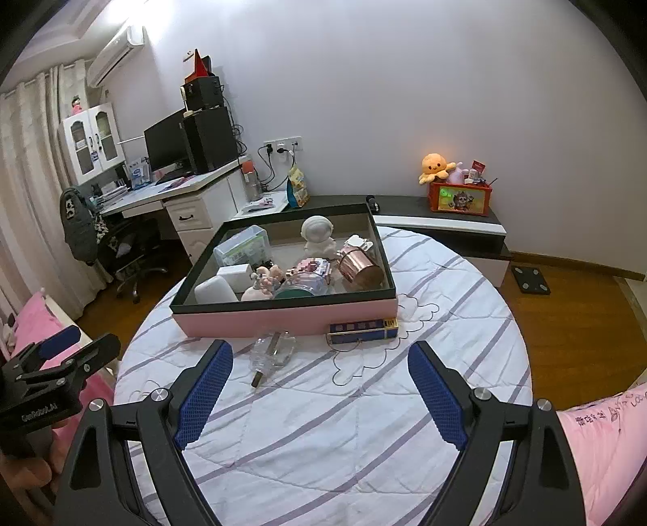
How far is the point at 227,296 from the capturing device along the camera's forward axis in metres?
0.312

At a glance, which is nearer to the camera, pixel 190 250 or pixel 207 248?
pixel 207 248

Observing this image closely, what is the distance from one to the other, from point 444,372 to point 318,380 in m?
0.181

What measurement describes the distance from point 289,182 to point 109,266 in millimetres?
1518

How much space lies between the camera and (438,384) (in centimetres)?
7.8

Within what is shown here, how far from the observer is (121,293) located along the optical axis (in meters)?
1.717

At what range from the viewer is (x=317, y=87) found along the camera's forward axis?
42.39 inches

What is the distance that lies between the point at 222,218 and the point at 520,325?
1701mm

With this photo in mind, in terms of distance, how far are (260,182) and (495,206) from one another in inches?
58.66

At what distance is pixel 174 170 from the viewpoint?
5.044 ft

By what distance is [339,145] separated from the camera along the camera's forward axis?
1274 mm

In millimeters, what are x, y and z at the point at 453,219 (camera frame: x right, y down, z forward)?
(654, -284, 1060)

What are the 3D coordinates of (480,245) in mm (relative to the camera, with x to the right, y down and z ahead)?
(790, -158, 1029)

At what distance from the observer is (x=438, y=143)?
3.602 ft

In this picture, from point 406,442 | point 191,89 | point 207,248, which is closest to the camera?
point 406,442

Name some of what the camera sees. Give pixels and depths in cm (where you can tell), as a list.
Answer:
- clear glass bottle (271, 354)
- orange plush (436, 166): 103.4 cm
- copper cup (359, 270): 29.9 cm
- small blue box (361, 327): 26.5 cm

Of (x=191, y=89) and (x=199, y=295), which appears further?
(x=191, y=89)

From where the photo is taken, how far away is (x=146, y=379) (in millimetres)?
251
